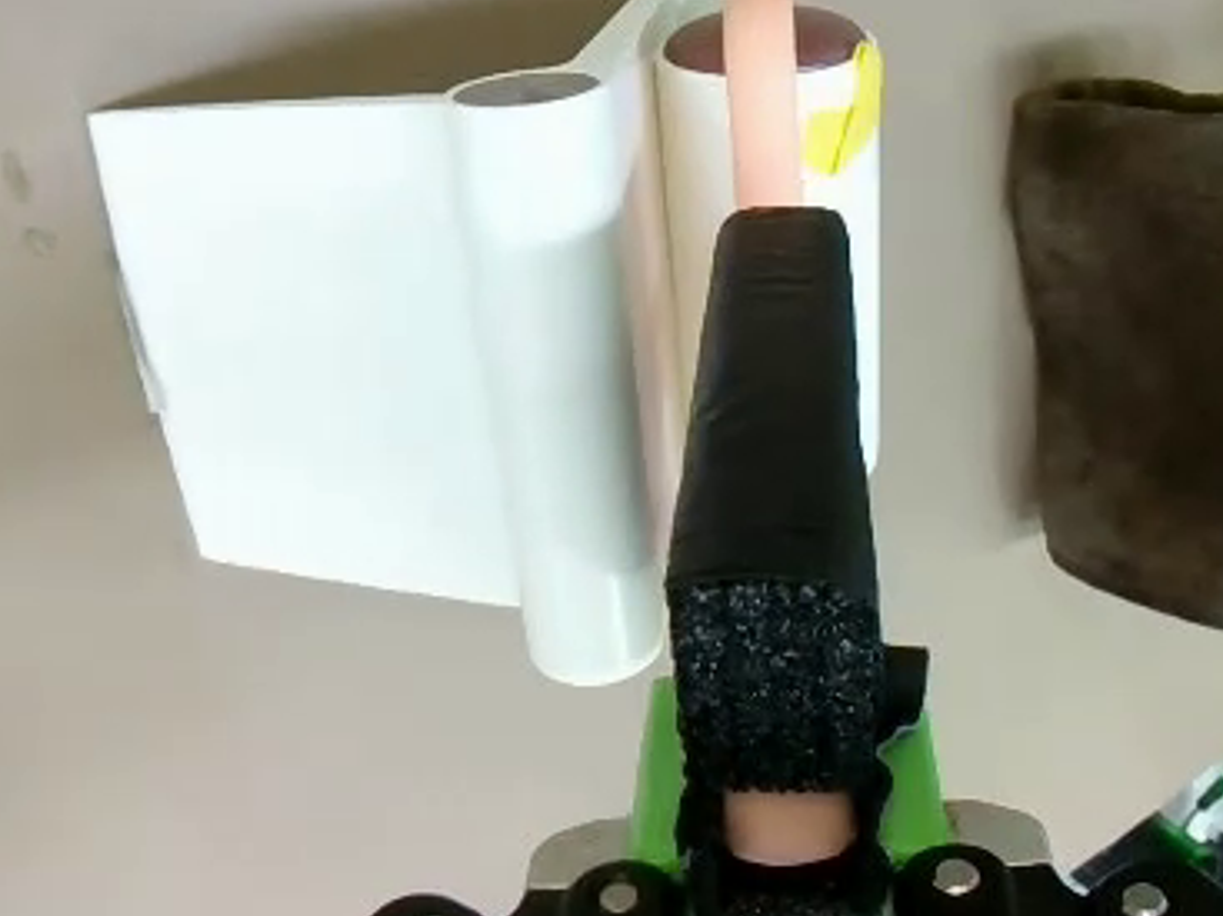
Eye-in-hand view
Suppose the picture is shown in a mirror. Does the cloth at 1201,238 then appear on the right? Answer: No
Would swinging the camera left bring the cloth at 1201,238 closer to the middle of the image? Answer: No
